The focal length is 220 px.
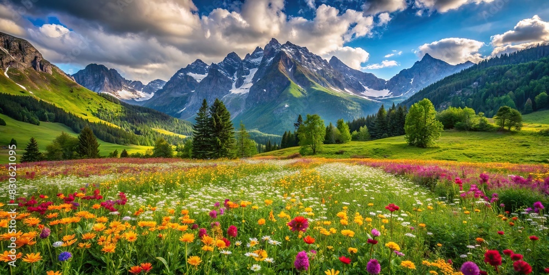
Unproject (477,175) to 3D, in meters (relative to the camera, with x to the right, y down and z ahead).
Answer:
(11.03, 2.07, 11.95)

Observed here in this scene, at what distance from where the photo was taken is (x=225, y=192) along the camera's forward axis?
7.90 metres

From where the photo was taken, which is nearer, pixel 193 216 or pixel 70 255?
pixel 70 255

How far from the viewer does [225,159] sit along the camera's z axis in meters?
30.9

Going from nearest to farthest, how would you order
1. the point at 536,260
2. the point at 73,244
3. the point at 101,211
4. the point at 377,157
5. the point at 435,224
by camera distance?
the point at 73,244
the point at 536,260
the point at 101,211
the point at 435,224
the point at 377,157

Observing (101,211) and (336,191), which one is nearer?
(101,211)

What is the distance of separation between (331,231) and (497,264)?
1.90 meters

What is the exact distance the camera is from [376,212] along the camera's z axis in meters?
6.28

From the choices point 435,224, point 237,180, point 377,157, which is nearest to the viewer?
point 435,224

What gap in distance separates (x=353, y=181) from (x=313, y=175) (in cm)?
224

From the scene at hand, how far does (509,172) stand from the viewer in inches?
554

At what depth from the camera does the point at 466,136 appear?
55.0m

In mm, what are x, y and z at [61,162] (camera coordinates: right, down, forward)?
(-24233, 2845, 25109)

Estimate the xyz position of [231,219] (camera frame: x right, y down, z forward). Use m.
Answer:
(-0.90, 1.72, 4.66)

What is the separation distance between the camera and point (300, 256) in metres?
2.26

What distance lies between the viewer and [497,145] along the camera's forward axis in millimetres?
41844

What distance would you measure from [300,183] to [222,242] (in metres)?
8.61

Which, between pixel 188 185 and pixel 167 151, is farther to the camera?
pixel 167 151

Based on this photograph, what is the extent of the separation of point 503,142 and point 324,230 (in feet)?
197

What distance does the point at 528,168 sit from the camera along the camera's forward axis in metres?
14.7

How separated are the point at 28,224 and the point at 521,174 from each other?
769 inches

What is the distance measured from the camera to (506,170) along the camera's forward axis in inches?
595

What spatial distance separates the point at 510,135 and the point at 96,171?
73813mm
